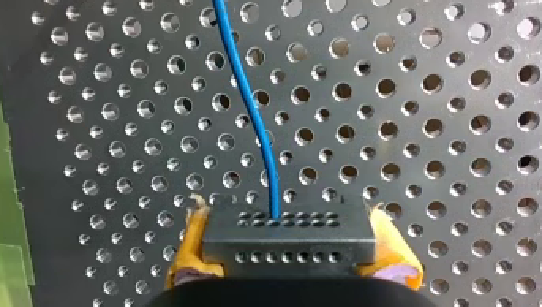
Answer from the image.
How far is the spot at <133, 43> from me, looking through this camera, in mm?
239 millimeters
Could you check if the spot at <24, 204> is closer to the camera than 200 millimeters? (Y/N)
N
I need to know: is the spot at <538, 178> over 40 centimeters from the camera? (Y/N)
N
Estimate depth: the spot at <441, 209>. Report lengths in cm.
23.2 centimeters
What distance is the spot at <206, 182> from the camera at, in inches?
9.8 inches
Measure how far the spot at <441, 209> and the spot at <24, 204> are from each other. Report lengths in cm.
22.8 centimeters
